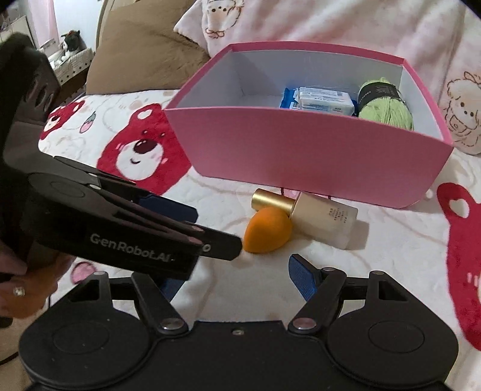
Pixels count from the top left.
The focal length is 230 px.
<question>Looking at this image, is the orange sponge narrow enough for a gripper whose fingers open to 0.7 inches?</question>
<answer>no</answer>
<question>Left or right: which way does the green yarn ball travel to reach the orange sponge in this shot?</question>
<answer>left</answer>
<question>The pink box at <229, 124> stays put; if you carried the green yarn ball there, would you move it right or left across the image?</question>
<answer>left</answer>
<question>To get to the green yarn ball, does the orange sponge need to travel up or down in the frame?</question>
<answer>up</answer>
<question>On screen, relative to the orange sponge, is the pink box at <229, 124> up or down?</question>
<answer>up</answer>
